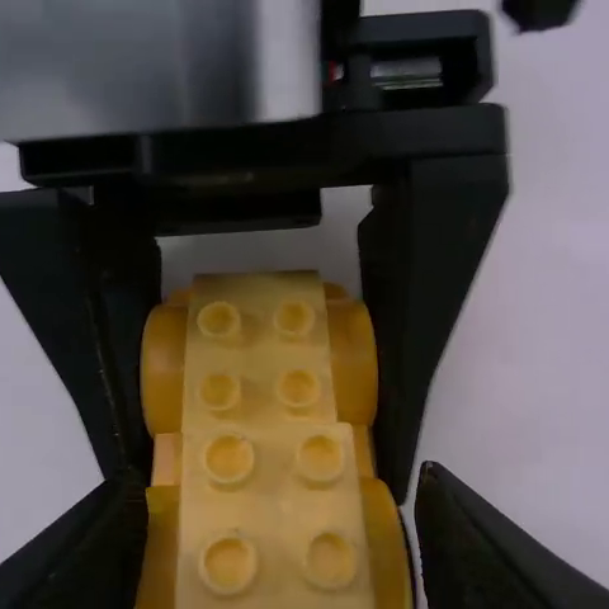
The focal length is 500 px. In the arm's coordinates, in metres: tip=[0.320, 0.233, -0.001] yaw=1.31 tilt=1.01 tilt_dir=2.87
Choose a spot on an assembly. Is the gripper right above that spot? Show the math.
Assembly: pixel (269, 503)
Going straight down, the gripper lands at: (280, 492)
Offset right in the image ≈ -0.001 m
Offset up in the image ≈ -0.003 m
Image right, in the arm's axes = (cos(yaw), sin(yaw)) = (cos(1.31), sin(1.31)) = (0.258, 0.966)
Image up, in the arm's axes = (-sin(yaw), cos(yaw)) = (-0.966, 0.258)
Move = offset right · image right + offset up · image up = -0.001 · (0.258, 0.966) + (-0.003) · (-0.966, 0.258) = (0.003, -0.002) m
Goal = tip + move = (0.320, 0.233) + (0.003, -0.002) = (0.323, 0.231) m
Length of the move = √(0.003² + (-0.002)²) = 0.004 m
Lined up (within 0.02 m)? 0.004 < 0.02, so yes
